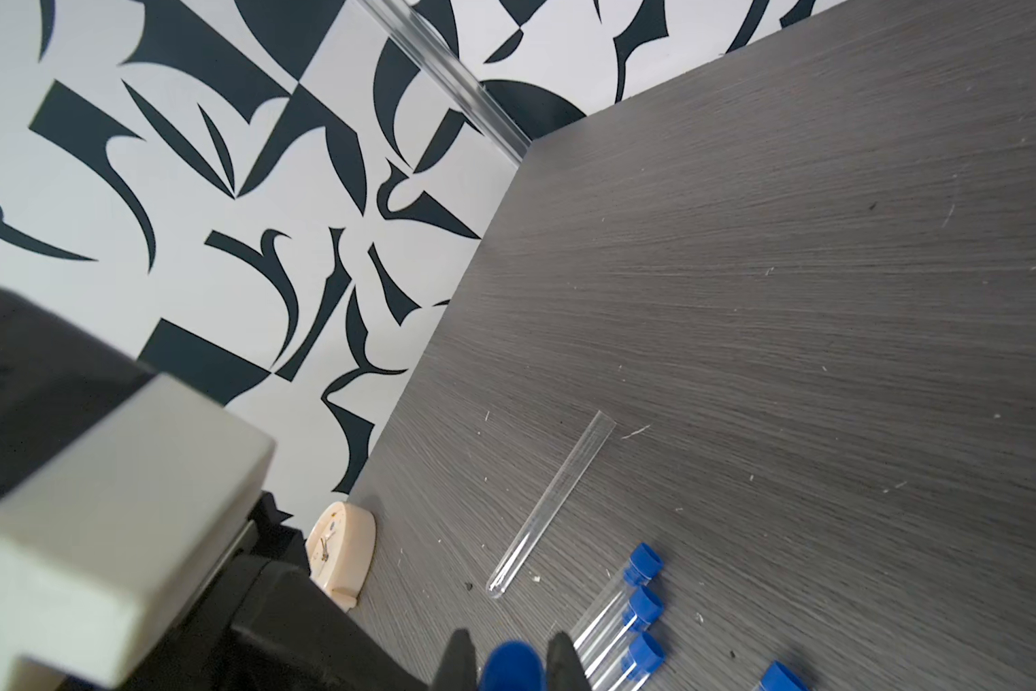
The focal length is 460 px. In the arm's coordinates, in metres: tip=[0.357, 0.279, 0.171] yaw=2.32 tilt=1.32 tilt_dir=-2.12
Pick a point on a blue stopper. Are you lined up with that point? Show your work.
Blue stopper: at (512, 684)
Going straight down, the gripper lands at: (531, 652)
Error right in the image: about 0.002 m
Error up in the image: about -0.007 m
Image right, in the arm's axes = (cos(yaw), sin(yaw)) = (cos(2.32), sin(2.32)) = (-0.681, 0.732)
Image up, in the arm's axes = (-sin(yaw), cos(yaw)) = (-0.732, -0.681)
Move = error right * image right + error up * image up = 0.002 * (-0.681, 0.732) + (-0.007) * (-0.732, -0.681) = (0.004, 0.006) m
New position = tip + move = (0.357, 0.279) + (0.004, 0.006) = (0.361, 0.285) m
Distance to move = sqrt(0.004^2 + 0.006^2) = 0.007 m
Lined up (within 0.02 m)? 0.007 < 0.02, so yes
